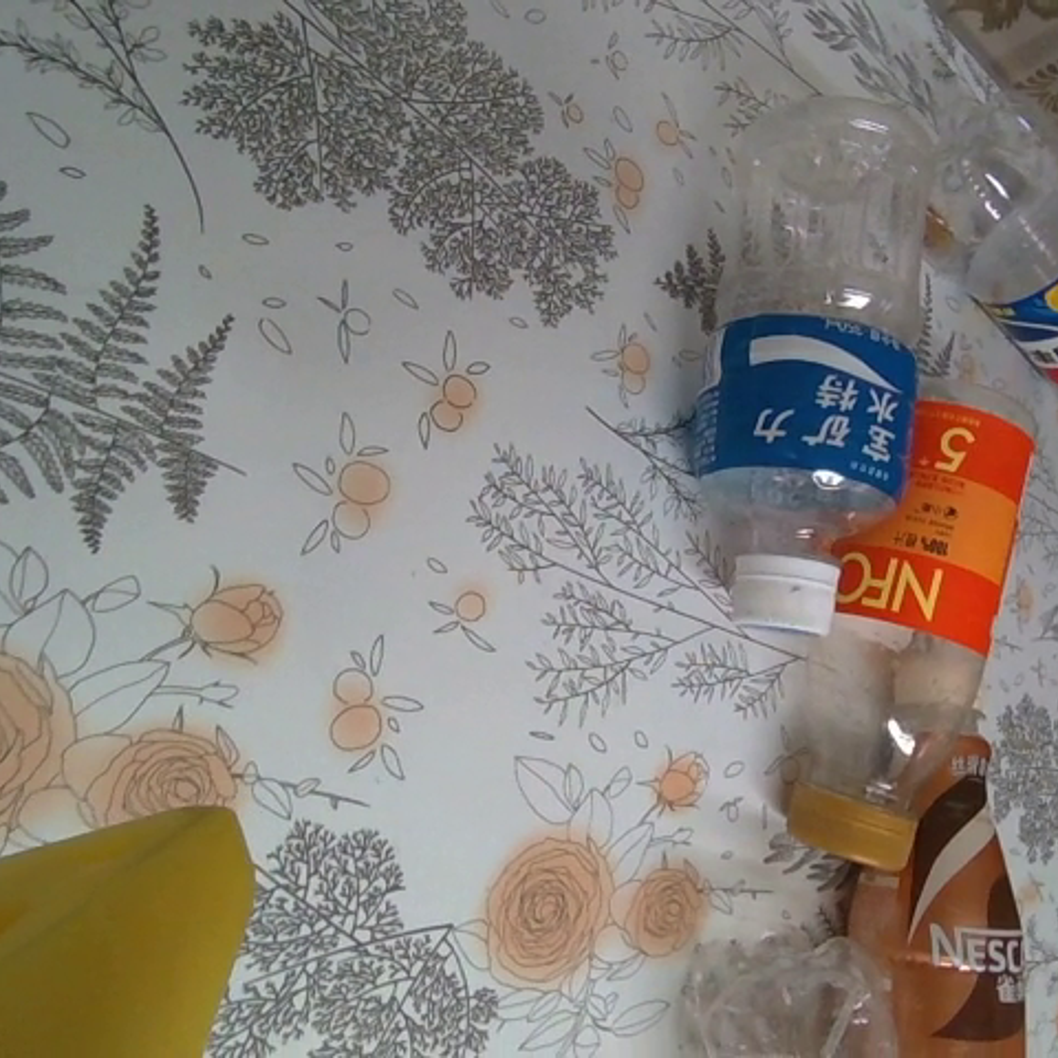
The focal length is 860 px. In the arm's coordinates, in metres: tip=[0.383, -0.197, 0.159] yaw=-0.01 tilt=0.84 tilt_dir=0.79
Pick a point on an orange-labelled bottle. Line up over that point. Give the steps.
Orange-labelled bottle: at (942, 926)
Where the gripper would land: (307, 729)
Gap right in the picture ≈ 0.180 m
Gap up in the picture ≈ -0.072 m
Picture right, in the arm's axes = (cos(yaw), sin(yaw)) = (cos(-0.01), sin(-0.01)) = (1.000, -0.010)
Picture up, in the arm's axes = (-sin(yaw), cos(yaw)) = (0.010, 1.000)
Move = gap right × picture right + gap up × picture up = 0.180 × (1.000, -0.010) + (-0.072) × (0.010, 1.000) = (0.179, -0.074) m
Goal = tip + move = (0.383, -0.197) + (0.179, -0.074) = (0.562, -0.271) m
Distance to move = √(0.179² + (-0.074)²) = 0.194 m
Lined up before moving (within 0.02 m)? 0.194 ≥ 0.02, so no
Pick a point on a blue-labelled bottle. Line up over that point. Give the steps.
Blue-labelled bottle: at (805, 408)
Where the gripper would land: (307, 729)
Gap right in the picture ≈ 0.113 m
Gap up in the picture ≈ 0.082 m
Picture right, in the arm's axes = (cos(yaw), sin(yaw)) = (cos(-0.01), sin(-0.01)) = (1.000, -0.010)
Picture up, in the arm's axes = (-sin(yaw), cos(yaw)) = (0.010, 1.000)
Move = gap right × picture right + gap up × picture up = 0.113 × (1.000, -0.010) + 0.082 × (0.010, 1.000) = (0.114, 0.081) m
Goal = tip + move = (0.383, -0.197) + (0.114, 0.081) = (0.497, -0.116) m
Distance to move = √(0.114² + 0.081²) = 0.140 m
Lined up before moving (within 0.02 m)? 0.140 ≥ 0.02, so no
